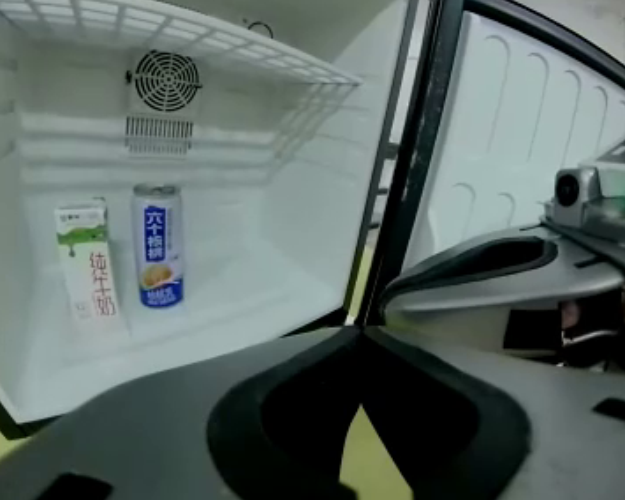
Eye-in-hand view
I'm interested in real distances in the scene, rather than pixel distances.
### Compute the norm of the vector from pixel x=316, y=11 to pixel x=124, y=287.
43.0 cm

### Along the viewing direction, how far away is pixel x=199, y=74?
29.9 cm

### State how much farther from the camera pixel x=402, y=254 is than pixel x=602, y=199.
22.8 cm

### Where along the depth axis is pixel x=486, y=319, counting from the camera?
9.0 cm

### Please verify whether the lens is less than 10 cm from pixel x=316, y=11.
no

